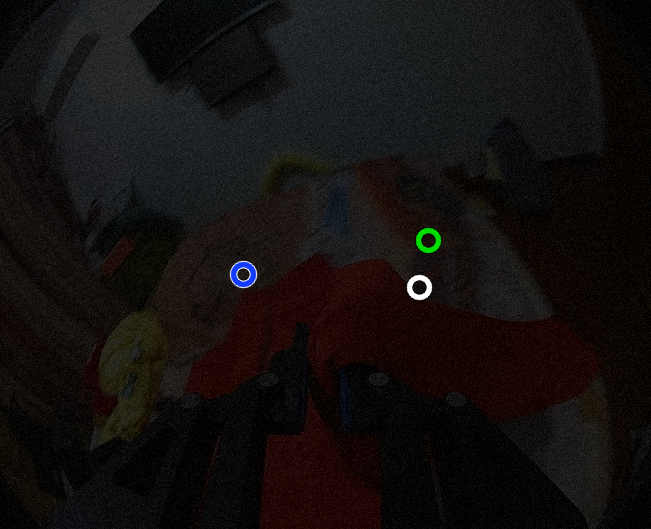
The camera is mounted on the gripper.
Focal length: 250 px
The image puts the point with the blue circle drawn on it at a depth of 55cm.
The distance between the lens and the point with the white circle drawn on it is 36cm.
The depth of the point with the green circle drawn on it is 40cm.
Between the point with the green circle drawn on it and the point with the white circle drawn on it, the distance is 10cm.
